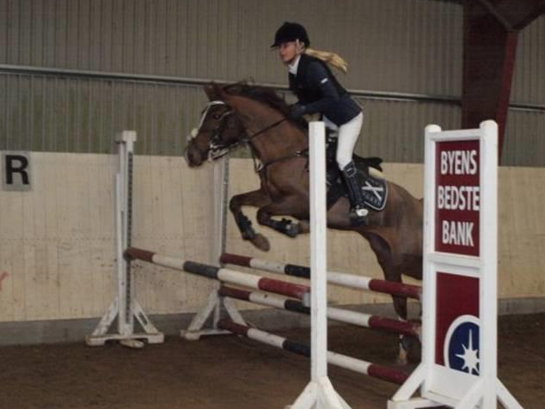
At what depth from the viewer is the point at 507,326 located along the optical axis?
899cm

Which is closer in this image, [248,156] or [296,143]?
[296,143]

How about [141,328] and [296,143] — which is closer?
[296,143]

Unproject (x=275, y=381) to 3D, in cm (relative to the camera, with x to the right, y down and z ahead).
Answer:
(2, 115, 596)

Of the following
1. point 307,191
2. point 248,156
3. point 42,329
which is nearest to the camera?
point 307,191

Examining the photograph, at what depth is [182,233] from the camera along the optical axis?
804 centimetres

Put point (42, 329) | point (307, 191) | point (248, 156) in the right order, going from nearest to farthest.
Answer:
point (307, 191) → point (42, 329) → point (248, 156)

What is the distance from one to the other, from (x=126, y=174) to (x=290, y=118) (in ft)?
6.44

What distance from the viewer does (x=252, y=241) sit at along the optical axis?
5.85m

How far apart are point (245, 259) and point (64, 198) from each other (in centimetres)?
179

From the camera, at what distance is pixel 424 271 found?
4.89m

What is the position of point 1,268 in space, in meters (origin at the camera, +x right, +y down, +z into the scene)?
(-2.17, 0.51, 7.29)

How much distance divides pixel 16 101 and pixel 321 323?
16.2ft

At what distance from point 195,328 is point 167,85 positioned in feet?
8.67

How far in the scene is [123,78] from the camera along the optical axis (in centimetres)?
881

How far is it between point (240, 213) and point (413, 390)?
5.76 feet

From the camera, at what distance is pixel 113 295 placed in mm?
7693

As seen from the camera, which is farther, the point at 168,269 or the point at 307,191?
the point at 168,269

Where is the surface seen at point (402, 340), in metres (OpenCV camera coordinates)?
(0.94, 0.98, 6.58)

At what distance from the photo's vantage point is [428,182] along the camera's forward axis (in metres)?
4.84

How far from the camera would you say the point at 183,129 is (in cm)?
914

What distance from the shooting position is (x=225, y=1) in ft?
30.5

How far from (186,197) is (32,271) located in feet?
4.92
